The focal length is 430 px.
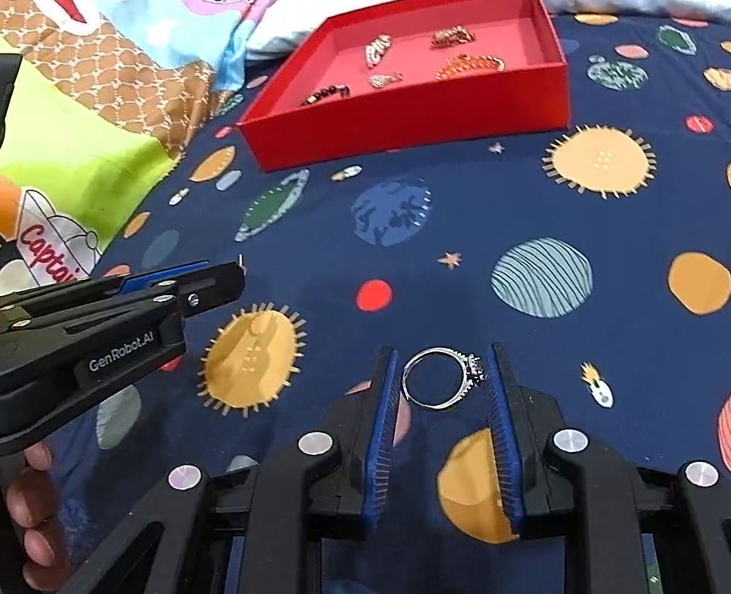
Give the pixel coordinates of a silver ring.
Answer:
(441,377)

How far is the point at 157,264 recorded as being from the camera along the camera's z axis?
12.73 inches

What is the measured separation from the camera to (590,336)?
6.79 inches

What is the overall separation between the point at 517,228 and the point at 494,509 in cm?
14.5

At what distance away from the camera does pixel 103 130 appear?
0.398 metres

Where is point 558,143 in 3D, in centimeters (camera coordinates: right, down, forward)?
(12.2, -9.8, 24.8)

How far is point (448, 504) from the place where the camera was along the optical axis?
0.514 feet

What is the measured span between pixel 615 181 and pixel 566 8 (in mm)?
290

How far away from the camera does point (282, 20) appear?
51.2 centimetres

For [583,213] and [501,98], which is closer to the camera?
[583,213]

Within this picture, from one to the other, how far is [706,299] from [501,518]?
13.5 centimetres

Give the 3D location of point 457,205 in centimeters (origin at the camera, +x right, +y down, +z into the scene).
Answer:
(5.3, -5.3, 24.6)

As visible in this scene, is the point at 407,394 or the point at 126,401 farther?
the point at 126,401

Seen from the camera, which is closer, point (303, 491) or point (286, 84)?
point (303, 491)

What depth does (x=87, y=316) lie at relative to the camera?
107 mm

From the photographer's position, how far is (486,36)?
373 millimetres

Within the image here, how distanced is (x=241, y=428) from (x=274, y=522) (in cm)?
16.2

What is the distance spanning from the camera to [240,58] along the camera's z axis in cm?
50.5
